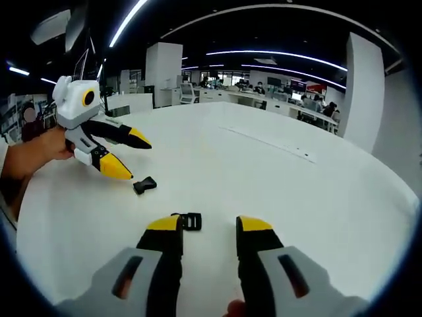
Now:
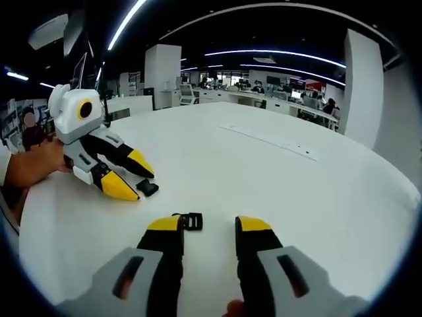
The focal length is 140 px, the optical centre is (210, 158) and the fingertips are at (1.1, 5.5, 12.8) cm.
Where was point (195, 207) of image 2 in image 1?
[193, 207]
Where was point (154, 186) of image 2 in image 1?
[152, 183]
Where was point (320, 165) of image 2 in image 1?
[319, 168]
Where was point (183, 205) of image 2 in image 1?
[181, 204]
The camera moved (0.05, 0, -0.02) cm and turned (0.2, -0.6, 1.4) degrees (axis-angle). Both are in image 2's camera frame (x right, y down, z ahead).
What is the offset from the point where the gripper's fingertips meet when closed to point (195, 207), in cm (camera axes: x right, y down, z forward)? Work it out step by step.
In image 1: (193, 207)
Lens distortion: small
Corrected for the turn = (193, 207) rotated by (-0.2, 0.6, -1.4) degrees = (196, 208)
Shift in x = 196 - 195 = 1 px, too small to triangulate
Depth: about 15.0 cm
Right of the camera: about -1.8 cm
Down from the camera: about 5.6 cm
From the fingertips = (right, down, depth) - fingertips = (-1.8, 5.6, 15.0) - (1.1, 5.5, 12.8) = (-2.9, 0.1, 2.2) cm
Between the fingers? no
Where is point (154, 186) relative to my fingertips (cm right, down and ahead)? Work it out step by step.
In image 1: (152, 183)
Lens distortion: small
Corrected for the turn = (152, 183) rotated by (-0.2, 0.6, -1.4) degrees = (154, 185)
Shift in y = 185 - 186 = -1 px, too small to triangulate
Depth: about 16.9 cm
Right of the camera: about -7.3 cm
Down from the camera: about 3.7 cm
From the fingertips = (right, down, depth) - fingertips = (-7.3, 3.7, 16.9) - (1.1, 5.5, 12.8) = (-8.4, -1.8, 4.1) cm
Between the fingers? no
